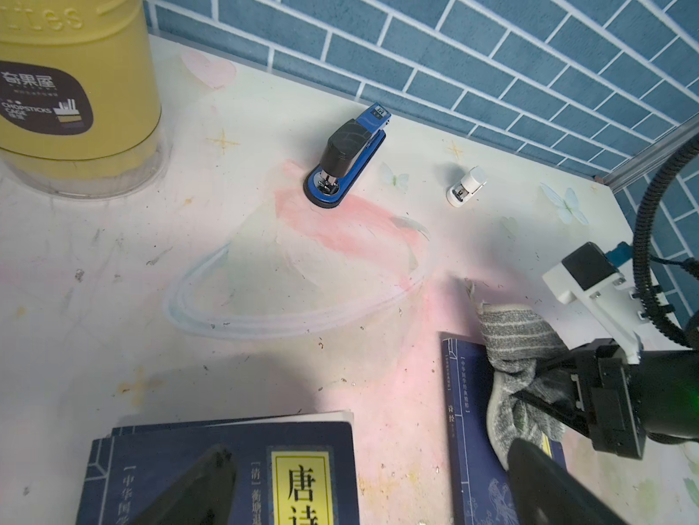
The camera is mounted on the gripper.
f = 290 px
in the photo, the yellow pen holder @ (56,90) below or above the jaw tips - Above.
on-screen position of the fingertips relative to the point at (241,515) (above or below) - Above.
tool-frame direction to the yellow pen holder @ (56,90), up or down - Up.
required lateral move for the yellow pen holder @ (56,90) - Left.
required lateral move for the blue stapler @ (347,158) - Left.
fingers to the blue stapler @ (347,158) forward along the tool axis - 8.7 in.
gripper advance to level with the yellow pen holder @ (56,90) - 4.4 in.
